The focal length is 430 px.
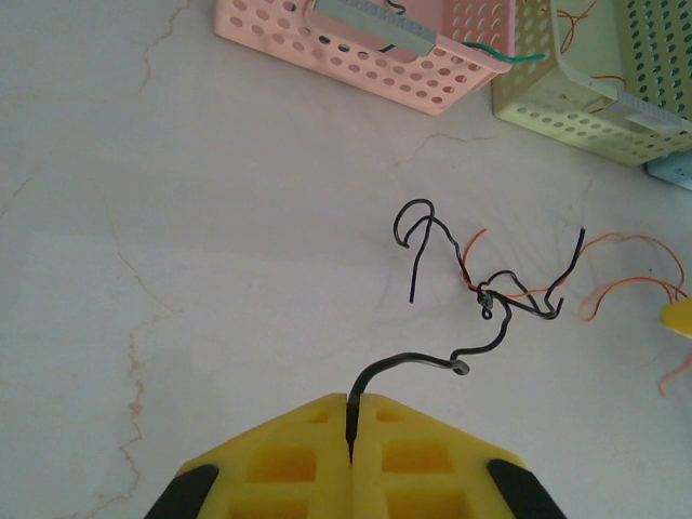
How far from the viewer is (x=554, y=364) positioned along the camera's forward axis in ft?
1.153

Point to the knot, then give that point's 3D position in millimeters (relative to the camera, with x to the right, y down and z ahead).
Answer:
(492,298), at (117, 32, 341)

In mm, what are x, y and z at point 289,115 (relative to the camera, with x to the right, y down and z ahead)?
(-42, -105, 311)

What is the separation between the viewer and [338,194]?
311 mm

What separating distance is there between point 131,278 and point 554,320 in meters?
0.327

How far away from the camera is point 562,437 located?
0.337 meters

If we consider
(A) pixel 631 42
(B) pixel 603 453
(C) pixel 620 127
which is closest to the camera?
(B) pixel 603 453

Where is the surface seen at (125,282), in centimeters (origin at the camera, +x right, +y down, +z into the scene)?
(-12.7, 1.4, 24.4)

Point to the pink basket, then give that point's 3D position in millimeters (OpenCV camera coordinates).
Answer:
[356, 48], at (7, -146, 293)

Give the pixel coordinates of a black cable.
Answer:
[413, 357]

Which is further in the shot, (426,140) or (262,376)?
(426,140)

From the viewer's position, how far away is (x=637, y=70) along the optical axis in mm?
474

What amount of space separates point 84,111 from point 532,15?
349 mm

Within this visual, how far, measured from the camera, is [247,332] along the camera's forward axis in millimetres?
263

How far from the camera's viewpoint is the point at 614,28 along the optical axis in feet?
1.659

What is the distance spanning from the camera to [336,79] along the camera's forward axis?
330 mm

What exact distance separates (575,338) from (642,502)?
5.64 inches

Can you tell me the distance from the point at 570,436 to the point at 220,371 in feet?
0.922

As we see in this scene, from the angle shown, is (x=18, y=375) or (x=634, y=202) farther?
(x=634, y=202)

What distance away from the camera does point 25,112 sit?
244 millimetres
